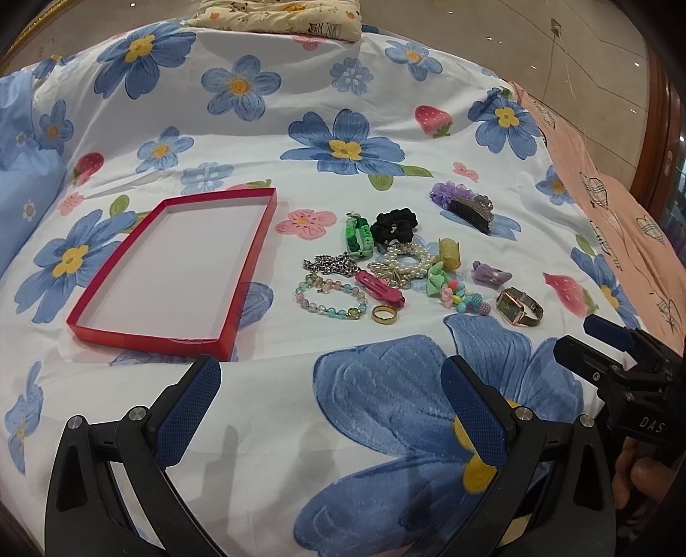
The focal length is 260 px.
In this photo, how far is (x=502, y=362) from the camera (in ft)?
0.577

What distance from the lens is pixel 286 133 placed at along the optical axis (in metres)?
0.540

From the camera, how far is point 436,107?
57.3cm

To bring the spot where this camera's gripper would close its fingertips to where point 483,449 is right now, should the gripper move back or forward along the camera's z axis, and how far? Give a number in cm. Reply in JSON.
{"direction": "back", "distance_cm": 6.6}

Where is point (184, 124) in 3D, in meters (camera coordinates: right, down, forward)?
(-0.335, -0.359, 0.457)

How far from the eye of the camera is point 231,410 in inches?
5.75

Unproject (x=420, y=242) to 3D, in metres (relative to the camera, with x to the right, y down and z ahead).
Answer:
(0.118, -0.052, 0.333)

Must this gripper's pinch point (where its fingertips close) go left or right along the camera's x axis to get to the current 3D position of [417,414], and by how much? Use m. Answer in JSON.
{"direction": "right", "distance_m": 0.059}

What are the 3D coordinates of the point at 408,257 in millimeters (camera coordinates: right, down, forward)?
(95, -30, 313)

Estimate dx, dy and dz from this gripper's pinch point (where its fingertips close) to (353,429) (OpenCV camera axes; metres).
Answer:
(0.014, 0.058, 0.018)

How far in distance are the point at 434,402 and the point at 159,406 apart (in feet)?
0.547

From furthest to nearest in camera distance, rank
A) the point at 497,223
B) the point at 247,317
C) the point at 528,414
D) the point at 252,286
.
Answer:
the point at 497,223 > the point at 252,286 > the point at 247,317 > the point at 528,414

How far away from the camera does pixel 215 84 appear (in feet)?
1.381

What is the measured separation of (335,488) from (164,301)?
24.2 centimetres

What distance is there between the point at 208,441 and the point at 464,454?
0.164 meters

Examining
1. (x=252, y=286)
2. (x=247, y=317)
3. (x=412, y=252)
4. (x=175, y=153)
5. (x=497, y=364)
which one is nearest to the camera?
(x=497, y=364)

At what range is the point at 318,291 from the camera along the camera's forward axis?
0.854 ft

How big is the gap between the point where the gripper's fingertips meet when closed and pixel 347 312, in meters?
0.109

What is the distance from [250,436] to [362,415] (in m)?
0.073

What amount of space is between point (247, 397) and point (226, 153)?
1.695 ft

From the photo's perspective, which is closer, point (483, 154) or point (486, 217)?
point (486, 217)

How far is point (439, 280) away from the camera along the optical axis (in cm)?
25.7

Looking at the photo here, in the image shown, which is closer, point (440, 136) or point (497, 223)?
point (497, 223)

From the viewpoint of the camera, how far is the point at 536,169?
518 millimetres

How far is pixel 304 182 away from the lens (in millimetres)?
434

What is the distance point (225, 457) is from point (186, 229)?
328 millimetres

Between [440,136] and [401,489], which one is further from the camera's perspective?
[440,136]
